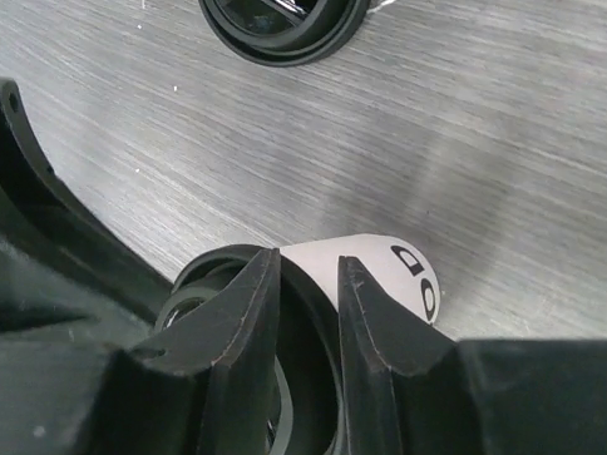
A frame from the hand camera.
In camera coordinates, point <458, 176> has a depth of 23.2 cm.
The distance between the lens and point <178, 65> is 32.6 cm.
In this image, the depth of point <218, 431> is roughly 6.5 cm.
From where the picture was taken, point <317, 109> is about 27.0 cm away.
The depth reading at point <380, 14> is 24.0 cm.
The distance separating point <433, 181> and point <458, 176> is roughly 1.3 cm.
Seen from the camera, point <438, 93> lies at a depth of 23.1 cm.
